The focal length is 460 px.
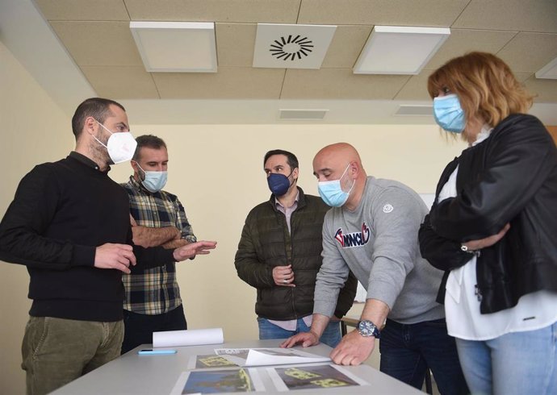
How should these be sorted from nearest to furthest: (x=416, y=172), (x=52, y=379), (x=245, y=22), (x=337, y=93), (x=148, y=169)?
(x=52, y=379)
(x=148, y=169)
(x=245, y=22)
(x=337, y=93)
(x=416, y=172)

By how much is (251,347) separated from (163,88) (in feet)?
9.58

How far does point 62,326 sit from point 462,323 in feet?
3.89

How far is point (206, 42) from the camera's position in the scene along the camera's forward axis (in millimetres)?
3234

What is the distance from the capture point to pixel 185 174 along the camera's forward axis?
4.79 metres

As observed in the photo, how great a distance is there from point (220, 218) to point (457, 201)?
3811mm

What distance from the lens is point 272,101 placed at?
438 centimetres

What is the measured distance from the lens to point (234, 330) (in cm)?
458

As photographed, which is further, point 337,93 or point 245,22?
point 337,93

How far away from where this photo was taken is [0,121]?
10.1ft

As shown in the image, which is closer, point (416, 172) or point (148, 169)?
point (148, 169)

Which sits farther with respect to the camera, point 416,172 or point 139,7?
point 416,172

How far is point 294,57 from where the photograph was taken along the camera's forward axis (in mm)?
3488

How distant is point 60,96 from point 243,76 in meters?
1.65

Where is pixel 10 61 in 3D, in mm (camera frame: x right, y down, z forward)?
(-1889, -960, 3281)

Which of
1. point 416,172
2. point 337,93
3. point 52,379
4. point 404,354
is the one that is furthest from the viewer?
point 416,172

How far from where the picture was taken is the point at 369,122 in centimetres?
504

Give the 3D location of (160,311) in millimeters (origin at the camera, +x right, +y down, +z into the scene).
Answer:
(-603, 583, 2371)

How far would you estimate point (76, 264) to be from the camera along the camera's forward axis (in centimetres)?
151

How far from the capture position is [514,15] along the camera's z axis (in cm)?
306

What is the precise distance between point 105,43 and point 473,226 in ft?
9.80

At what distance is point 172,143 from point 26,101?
153 centimetres

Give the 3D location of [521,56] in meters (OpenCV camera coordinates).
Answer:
(1.89, -1.10, 3.60)
